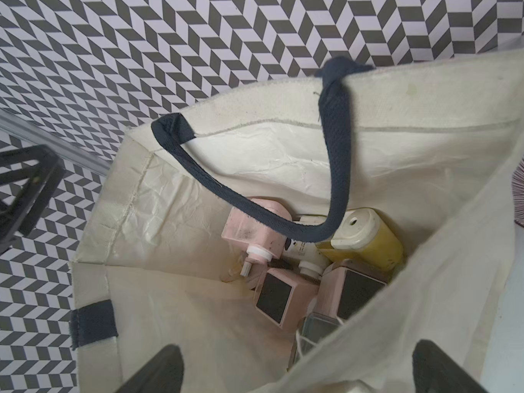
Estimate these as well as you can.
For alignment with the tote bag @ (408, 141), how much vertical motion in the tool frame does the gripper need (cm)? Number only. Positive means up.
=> +5.3
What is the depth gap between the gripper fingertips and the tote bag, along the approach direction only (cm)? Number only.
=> 7.9
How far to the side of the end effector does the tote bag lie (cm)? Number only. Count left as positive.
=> -7.6
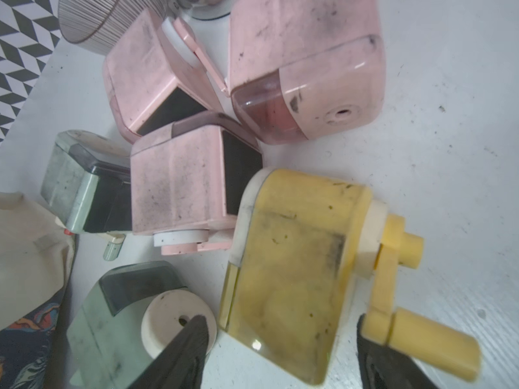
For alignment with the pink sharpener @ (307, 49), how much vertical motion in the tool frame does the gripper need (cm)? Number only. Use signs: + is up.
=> +9.9
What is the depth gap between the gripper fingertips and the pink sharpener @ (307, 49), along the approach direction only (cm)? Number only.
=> 5.2
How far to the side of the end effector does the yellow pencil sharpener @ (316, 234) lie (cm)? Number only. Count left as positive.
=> -2.3
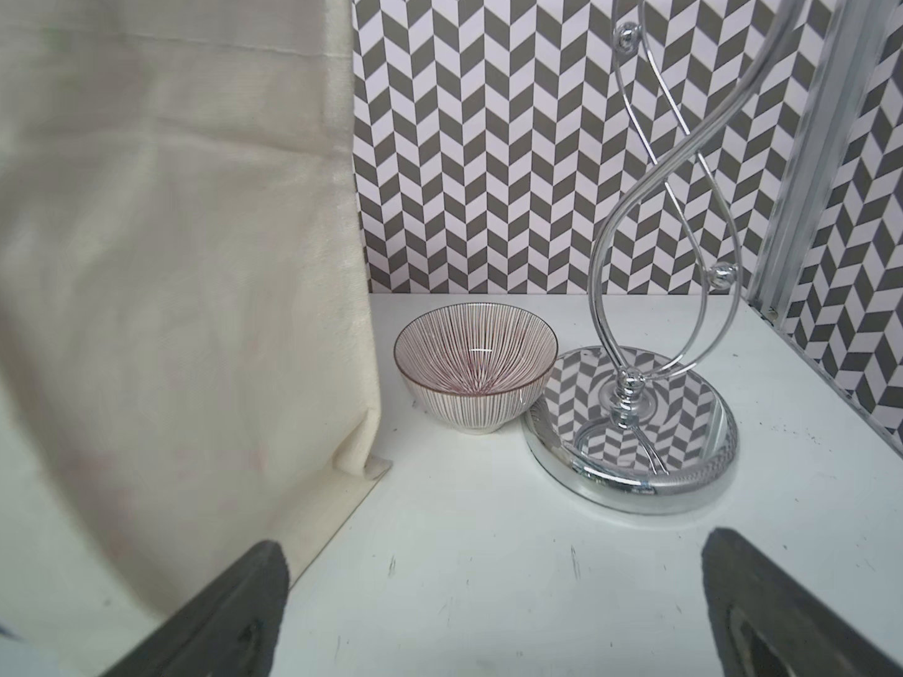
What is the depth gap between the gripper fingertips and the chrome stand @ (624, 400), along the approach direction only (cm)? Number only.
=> 18.6
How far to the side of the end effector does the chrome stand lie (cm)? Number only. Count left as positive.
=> -13.2
